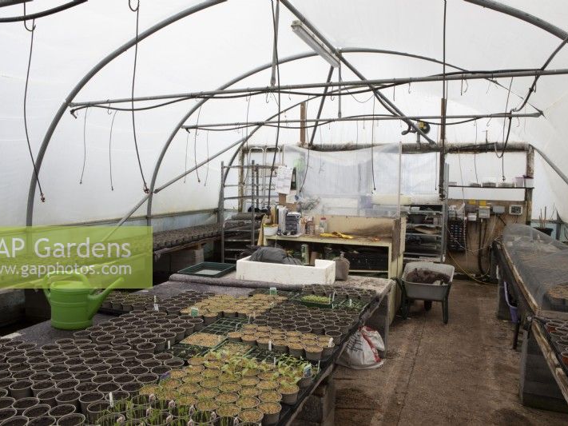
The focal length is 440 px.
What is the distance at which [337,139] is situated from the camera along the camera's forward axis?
32.0 feet

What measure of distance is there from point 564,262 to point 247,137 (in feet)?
21.5

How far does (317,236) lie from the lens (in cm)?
557

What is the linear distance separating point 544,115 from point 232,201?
684 centimetres

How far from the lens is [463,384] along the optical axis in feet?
12.8

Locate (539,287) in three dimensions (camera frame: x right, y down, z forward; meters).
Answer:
(2.01, 0.58, 3.47)

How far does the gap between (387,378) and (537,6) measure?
11.6 feet

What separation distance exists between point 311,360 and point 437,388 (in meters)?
2.12

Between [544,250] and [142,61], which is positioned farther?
[142,61]

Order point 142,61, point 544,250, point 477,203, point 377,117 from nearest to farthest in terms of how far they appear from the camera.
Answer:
point 544,250, point 142,61, point 377,117, point 477,203

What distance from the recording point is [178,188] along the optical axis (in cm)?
864

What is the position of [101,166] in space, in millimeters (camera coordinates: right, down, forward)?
(-2628, -668, 6335)

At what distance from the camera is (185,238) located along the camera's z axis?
23.7ft

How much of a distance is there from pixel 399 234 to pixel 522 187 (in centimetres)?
349

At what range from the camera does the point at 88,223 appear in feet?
20.7

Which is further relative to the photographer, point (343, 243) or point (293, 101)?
point (293, 101)

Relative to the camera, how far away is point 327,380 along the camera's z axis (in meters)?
2.44

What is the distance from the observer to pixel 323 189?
20.3 feet

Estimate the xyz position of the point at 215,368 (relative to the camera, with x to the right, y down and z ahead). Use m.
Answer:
(-0.31, 0.71, 2.00)

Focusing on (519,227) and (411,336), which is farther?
(519,227)

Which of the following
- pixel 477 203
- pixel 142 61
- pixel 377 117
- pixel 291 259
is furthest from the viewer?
pixel 477 203

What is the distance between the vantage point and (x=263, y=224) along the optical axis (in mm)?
5561

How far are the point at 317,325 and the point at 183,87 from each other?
5044 mm
